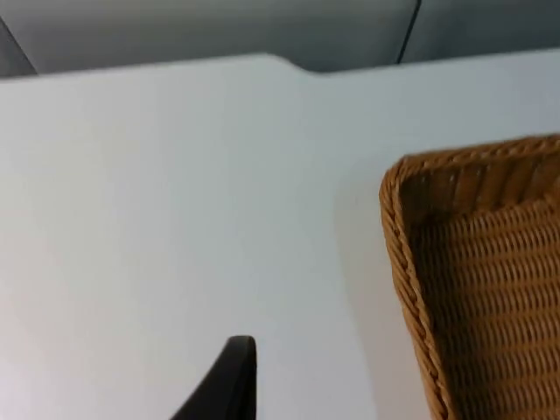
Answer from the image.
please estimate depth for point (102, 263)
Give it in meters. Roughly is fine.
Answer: About 0.46 m from the camera.
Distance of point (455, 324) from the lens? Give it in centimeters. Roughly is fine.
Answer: That's 43 cm.
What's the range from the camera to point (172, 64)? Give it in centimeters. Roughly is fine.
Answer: It's roughly 54 cm from the lens.
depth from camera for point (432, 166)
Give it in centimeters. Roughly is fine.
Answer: Maybe 42 cm.
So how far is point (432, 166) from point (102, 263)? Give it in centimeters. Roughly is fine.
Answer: Roughly 28 cm in a straight line.
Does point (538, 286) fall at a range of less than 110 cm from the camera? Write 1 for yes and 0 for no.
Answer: 1
